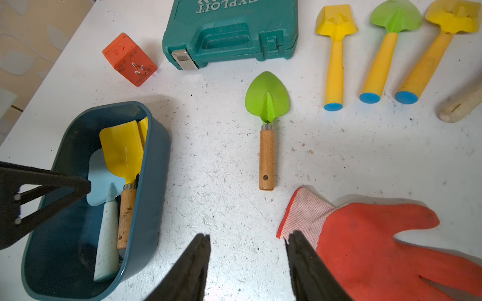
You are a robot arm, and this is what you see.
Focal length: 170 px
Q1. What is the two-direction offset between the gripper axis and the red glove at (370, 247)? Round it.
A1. 14 cm right, 9 cm down

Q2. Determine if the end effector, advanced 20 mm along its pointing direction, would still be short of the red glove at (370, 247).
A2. yes

